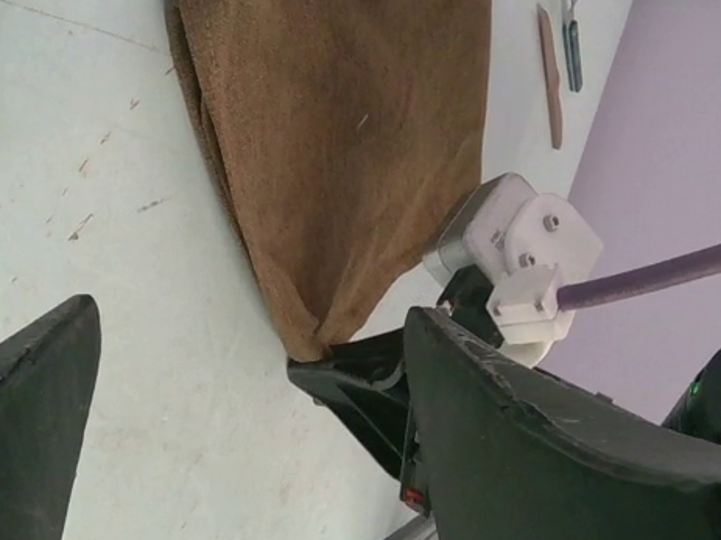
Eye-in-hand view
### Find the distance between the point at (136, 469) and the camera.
Approx. 10.6 in

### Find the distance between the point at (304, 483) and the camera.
Approx. 16.9 in

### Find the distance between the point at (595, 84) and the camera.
Approx. 32.1 in

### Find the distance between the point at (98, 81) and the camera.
Approx. 7.5 in

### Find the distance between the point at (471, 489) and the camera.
Approx. 4.3 in

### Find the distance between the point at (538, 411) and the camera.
Approx. 3.6 in

